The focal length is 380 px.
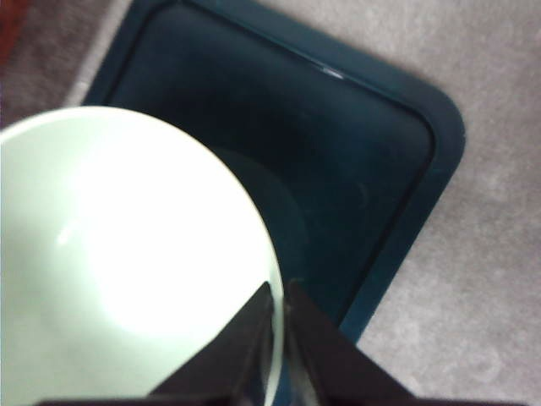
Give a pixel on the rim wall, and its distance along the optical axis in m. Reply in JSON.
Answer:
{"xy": [277, 337], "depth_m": 0.106}

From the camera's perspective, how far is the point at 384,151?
160mm

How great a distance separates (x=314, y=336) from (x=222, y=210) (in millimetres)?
65

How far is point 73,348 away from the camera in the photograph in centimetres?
15.0

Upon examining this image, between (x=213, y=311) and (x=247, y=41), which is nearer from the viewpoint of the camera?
(x=213, y=311)

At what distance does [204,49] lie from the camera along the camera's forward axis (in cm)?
17.0

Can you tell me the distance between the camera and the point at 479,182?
160 millimetres

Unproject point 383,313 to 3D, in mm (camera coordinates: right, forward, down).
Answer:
(45, 165, 48)

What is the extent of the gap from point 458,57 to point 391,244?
8.2cm

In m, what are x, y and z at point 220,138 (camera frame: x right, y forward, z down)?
(-0.026, 0.170, -0.028)

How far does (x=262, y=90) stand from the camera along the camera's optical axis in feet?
0.549

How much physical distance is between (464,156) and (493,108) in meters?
0.022

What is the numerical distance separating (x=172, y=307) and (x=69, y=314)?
0.041 metres

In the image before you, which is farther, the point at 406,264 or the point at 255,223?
the point at 406,264

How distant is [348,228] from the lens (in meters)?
0.163

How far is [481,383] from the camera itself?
0.526 feet

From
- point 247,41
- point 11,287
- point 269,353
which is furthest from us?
point 247,41

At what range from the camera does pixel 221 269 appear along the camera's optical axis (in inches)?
5.72
